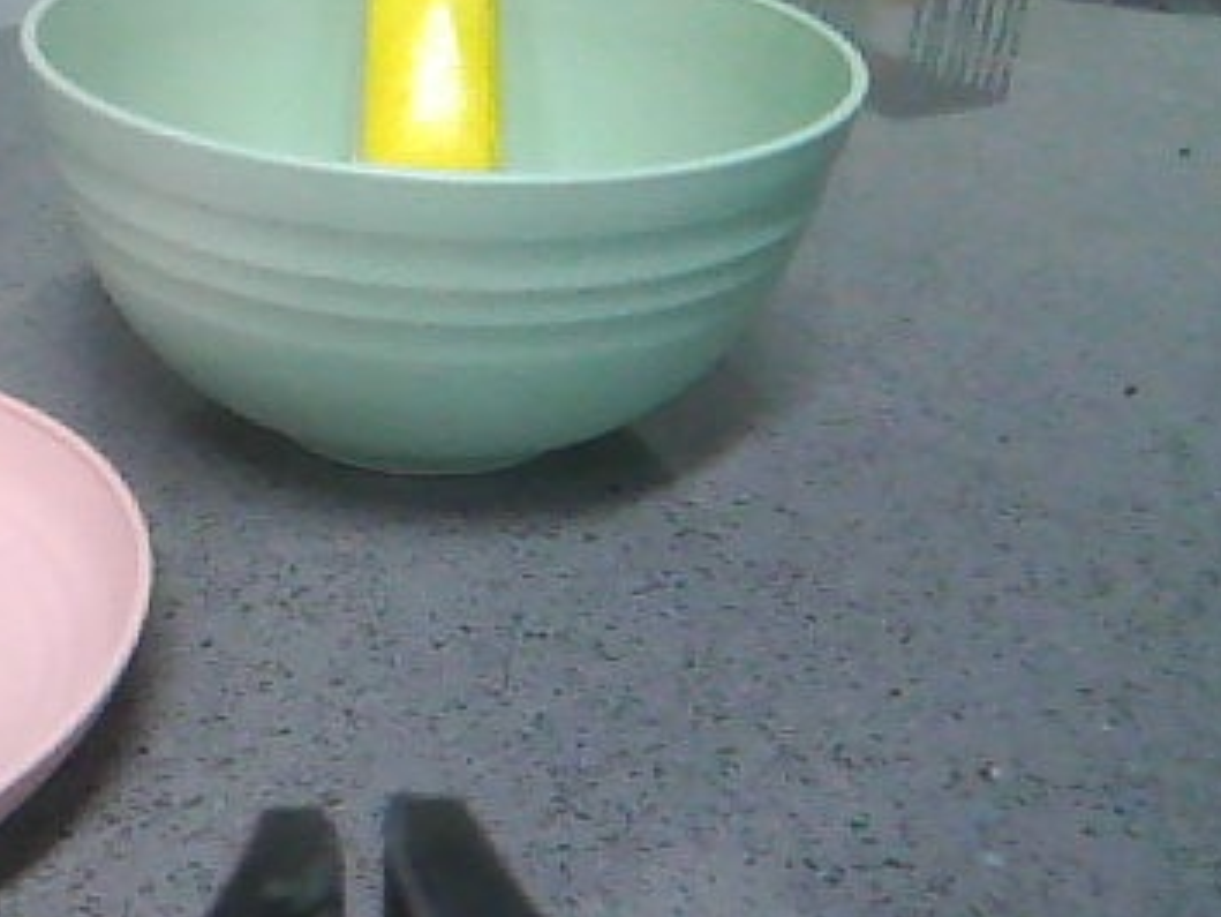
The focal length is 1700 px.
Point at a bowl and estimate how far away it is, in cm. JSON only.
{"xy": [399, 316], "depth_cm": 33.8}
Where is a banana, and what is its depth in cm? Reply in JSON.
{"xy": [430, 1], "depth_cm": 45.4}
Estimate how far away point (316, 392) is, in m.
0.362
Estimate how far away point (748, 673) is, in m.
0.355
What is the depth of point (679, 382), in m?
0.387
